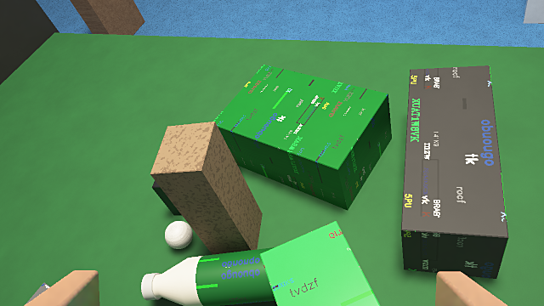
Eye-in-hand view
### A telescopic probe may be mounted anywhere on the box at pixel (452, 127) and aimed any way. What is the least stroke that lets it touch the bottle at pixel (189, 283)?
approx. 11.3 cm

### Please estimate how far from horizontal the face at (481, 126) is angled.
approx. 0 degrees

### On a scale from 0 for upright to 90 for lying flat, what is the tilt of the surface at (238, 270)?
approx. 79 degrees

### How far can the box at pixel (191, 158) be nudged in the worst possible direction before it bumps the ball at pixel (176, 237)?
approx. 3.2 cm

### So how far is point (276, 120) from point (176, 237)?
approx. 19.4 cm

